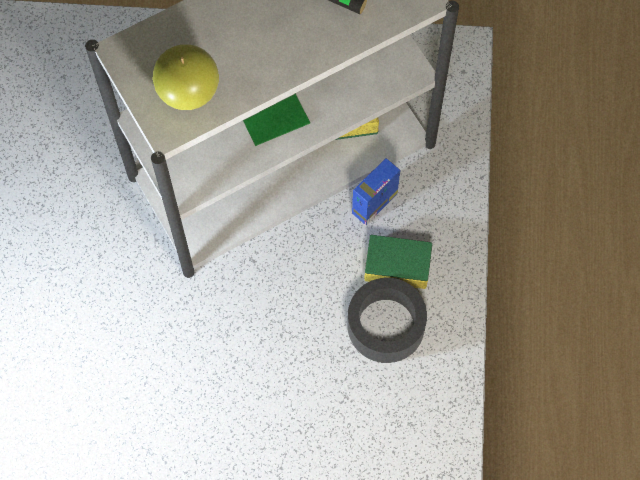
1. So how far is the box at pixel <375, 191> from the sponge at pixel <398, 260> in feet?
Around 0.3ft.
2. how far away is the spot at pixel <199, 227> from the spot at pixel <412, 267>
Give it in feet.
It's about 1.0ft.
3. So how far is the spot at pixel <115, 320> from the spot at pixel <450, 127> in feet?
Roughly 1.8ft in a straight line.
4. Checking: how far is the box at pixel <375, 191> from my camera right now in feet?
I'd estimate 6.2ft.
